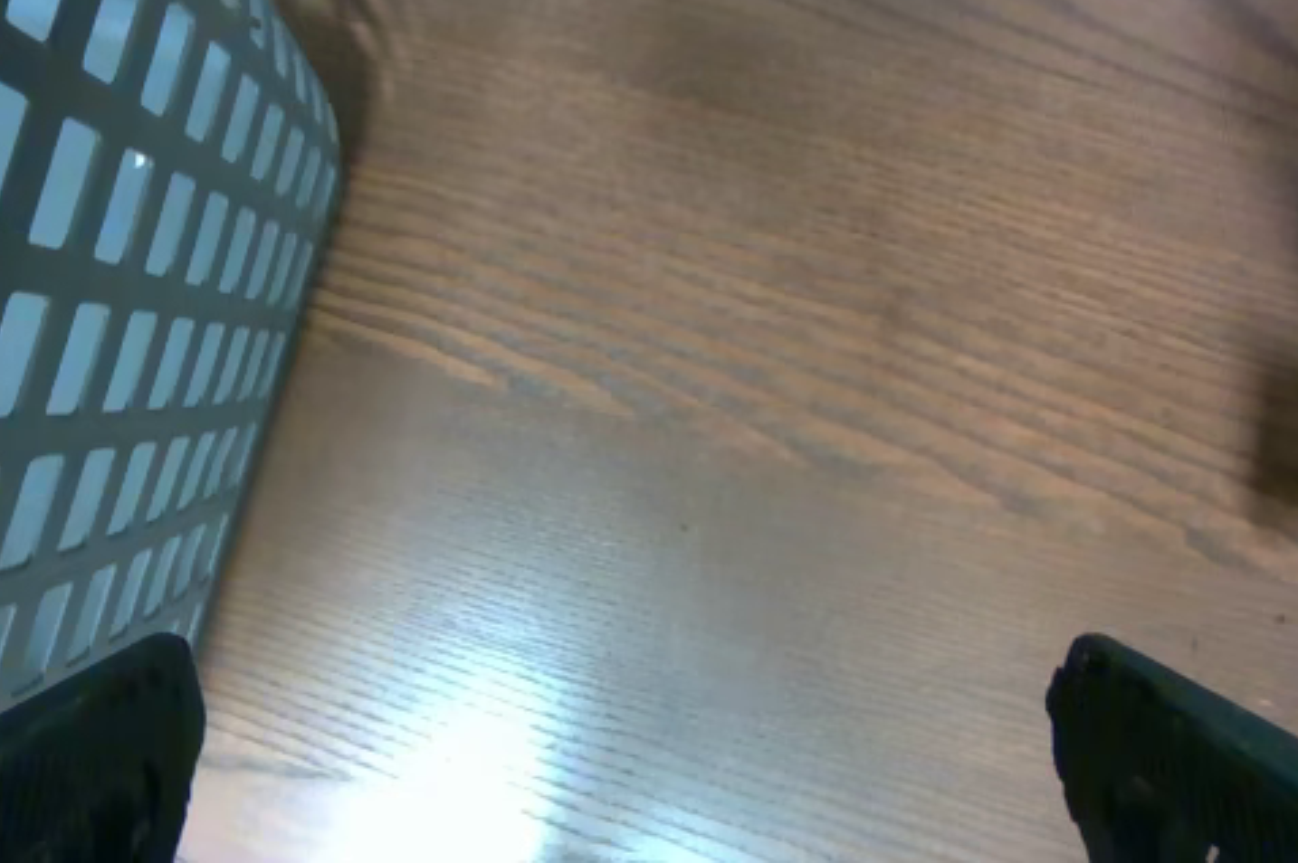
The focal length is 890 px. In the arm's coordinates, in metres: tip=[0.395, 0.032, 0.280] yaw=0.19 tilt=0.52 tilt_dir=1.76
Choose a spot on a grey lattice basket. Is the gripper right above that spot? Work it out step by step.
Grey lattice basket: pixel (42, 139)
Going straight down, the gripper lands at: (612, 497)
Gap right in the image ≈ -0.112 m
Gap up in the image ≈ 0.083 m
Image right, in the arm's axes = (cos(yaw), sin(yaw)) = (cos(0.19), sin(0.19)) = (0.982, 0.189)
Image up, in the arm's axes = (-sin(yaw), cos(yaw)) = (-0.189, 0.982)
Move = gap right × image right + gap up × image up = -0.112 × (0.982, 0.189) + 0.083 × (-0.189, 0.982) = (-0.126, 0.060) m
Goal = tip + move = (0.395, 0.032) + (-0.126, 0.060) = (0.269, 0.092) m
Length of the move = √((-0.126)² + 0.060²) = 0.140 m
Lined up (within 0.02 m)? 0.140 ≥ 0.02, so no
